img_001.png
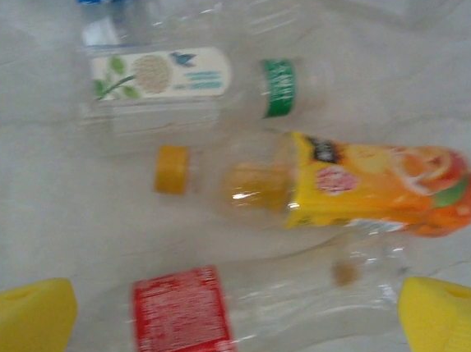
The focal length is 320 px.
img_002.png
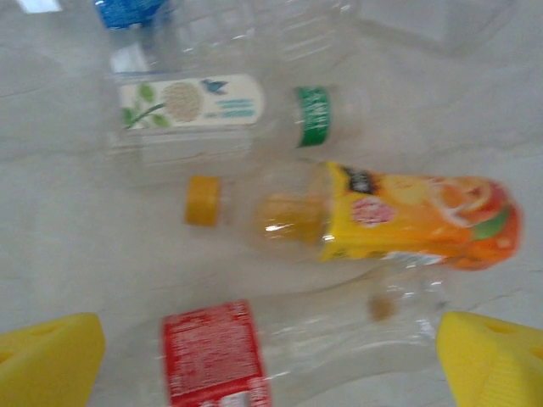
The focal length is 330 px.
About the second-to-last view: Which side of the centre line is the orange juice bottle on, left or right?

Right.

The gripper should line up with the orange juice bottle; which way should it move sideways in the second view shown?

Right.

